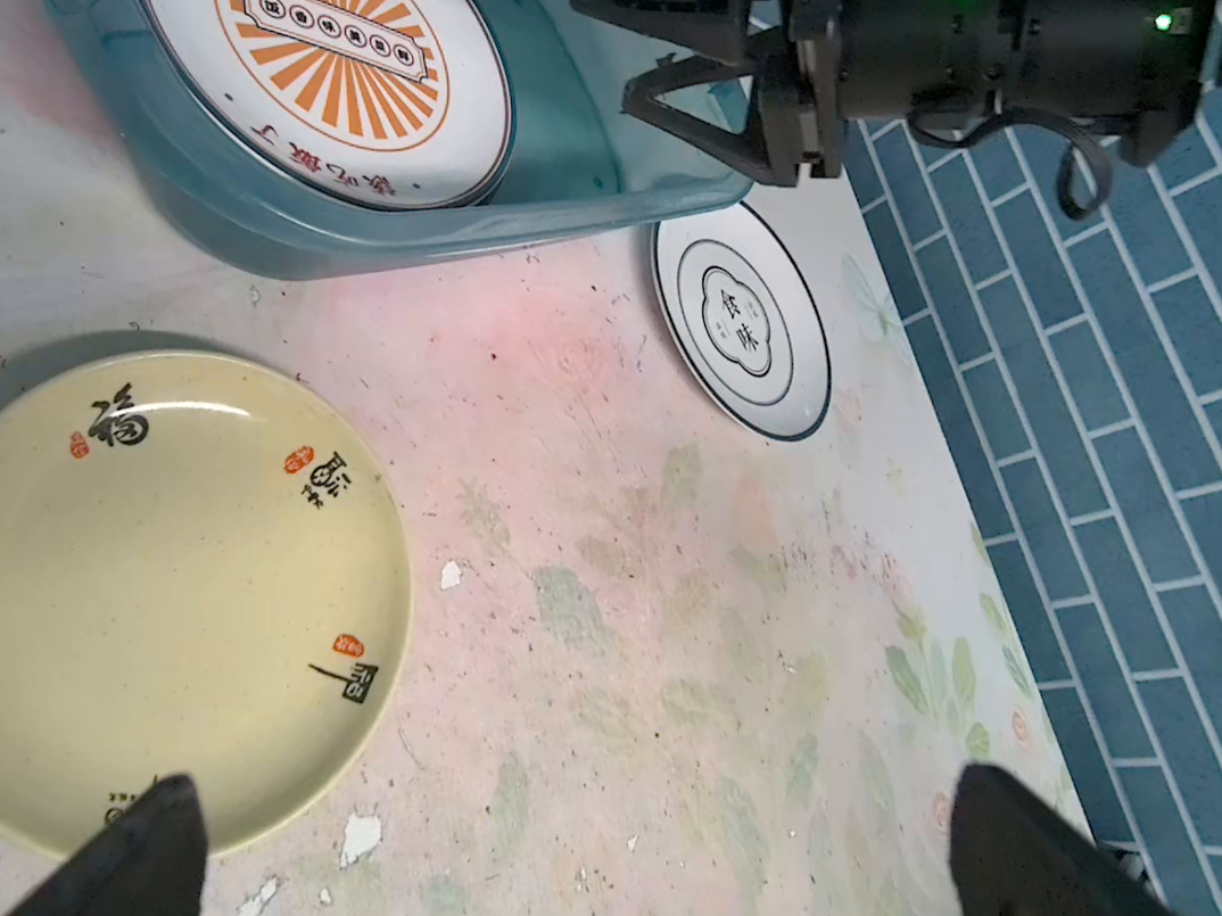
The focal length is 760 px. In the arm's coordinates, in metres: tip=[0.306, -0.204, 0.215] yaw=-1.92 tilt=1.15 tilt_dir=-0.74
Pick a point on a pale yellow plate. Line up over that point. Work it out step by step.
Pale yellow plate: at (153, 575)
Spot straight below the gripper: (140, 813)
Gap right in the picture ≈ -0.014 m
Gap up in the picture ≈ 0.064 m
Picture right, in the arm's axes = (cos(yaw), sin(yaw)) = (cos(-1.92), sin(-1.92)) = (-0.342, -0.940)
Picture up, in the arm's axes = (-sin(yaw), cos(yaw)) = (0.940, -0.342)
Move = gap right × picture right + gap up × picture up = -0.014 × (-0.342, -0.940) + 0.064 × (0.940, -0.342) = (0.065, -0.009) m
New position = tip + move = (0.306, -0.204) + (0.065, -0.009) = (0.371, -0.213) m
Length of the move = √(0.065² + (-0.009)²) = 0.066 m
Lined up before the move (within 0.02 m)? 0.066 ≥ 0.02, so no
